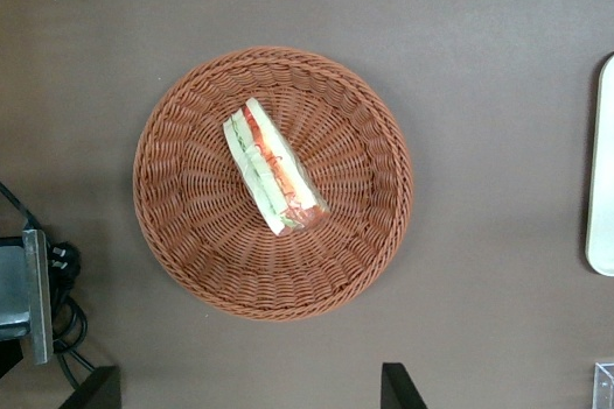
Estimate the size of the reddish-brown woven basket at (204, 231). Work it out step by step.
True size ≈ 29.0 cm
Opposite edges: (148, 121), (398, 245)
Apparent size = sqrt((398 - 148)^2 + (245 - 121)^2) = 279 px
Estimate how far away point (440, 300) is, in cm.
56.1
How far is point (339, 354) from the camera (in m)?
0.578
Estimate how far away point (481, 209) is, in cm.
53.6
